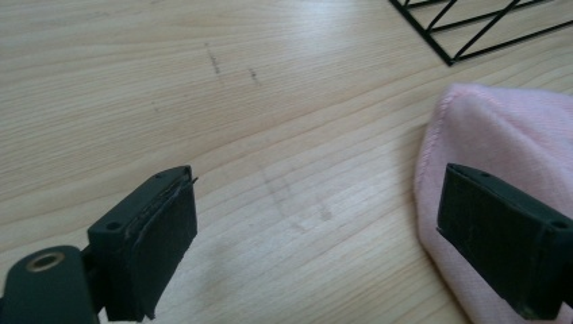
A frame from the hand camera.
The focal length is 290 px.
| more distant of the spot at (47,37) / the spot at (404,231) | The spot at (47,37) |
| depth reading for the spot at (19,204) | 0.14 m |
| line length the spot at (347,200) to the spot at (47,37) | 0.21 m |
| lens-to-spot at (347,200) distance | 0.16 m |
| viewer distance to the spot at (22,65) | 0.17 m |
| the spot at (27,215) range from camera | 0.14 m |
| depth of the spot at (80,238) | 0.13 m |
